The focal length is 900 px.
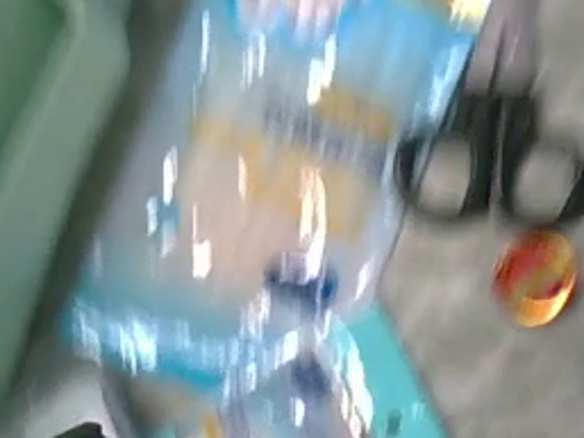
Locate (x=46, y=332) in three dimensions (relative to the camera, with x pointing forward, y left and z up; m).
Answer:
(0.314, 0.083, -0.039)

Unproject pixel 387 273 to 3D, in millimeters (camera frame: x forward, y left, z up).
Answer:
(290, -31, -18)

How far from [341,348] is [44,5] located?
0.134 metres

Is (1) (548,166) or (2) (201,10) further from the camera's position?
(2) (201,10)

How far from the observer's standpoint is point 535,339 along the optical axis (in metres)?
0.273

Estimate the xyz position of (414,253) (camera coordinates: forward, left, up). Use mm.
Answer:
(289, -40, -11)

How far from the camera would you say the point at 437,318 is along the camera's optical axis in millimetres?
283

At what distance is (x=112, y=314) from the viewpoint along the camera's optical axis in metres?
0.305

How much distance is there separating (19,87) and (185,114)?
2.00 inches

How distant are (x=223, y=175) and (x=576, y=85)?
11.6cm

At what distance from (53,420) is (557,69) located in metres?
0.199

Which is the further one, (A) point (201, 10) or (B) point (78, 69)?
(A) point (201, 10)

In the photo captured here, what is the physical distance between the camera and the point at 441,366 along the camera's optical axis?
28.0cm

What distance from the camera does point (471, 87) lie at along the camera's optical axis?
0.288m

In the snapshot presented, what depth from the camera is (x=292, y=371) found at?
287 mm

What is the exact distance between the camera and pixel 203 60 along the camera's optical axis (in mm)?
303

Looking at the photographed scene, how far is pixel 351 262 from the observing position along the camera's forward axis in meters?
0.290

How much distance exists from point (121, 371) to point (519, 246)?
0.453ft

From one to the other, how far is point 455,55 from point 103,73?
10.9 cm

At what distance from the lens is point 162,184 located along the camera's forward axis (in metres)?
0.302

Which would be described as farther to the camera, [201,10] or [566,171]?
[201,10]
